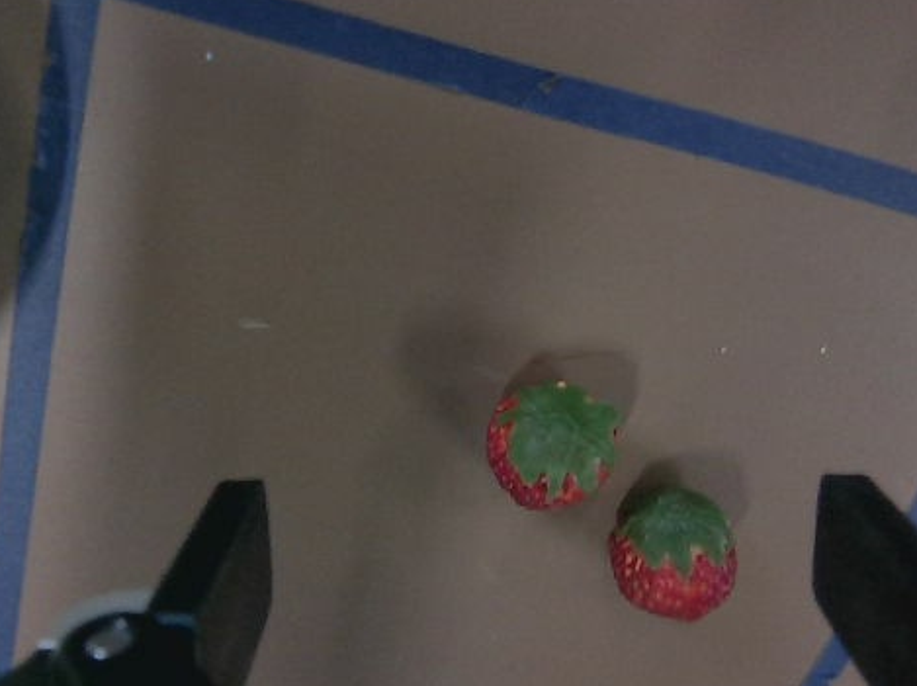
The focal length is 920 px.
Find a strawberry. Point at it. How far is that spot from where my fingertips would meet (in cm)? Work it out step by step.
Where the fingertips would meet: at (539, 504), depth ≈ 15.9 cm
Strawberry: at (673, 544), depth ≈ 22.4 cm
Forward = object depth − fingertip depth = 22.4 − 15.9 = 6.5 cm
Right of the fingertips ≈ 3.8 cm
Down from the fingertips ≈ 2.6 cm
Total distance = √(forward² + right² + down²) = √(6.5² + 3.8² + 2.6²) = 8.0 cm
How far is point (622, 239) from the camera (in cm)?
21.6
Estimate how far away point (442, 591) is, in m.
0.26
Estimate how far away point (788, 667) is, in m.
0.28
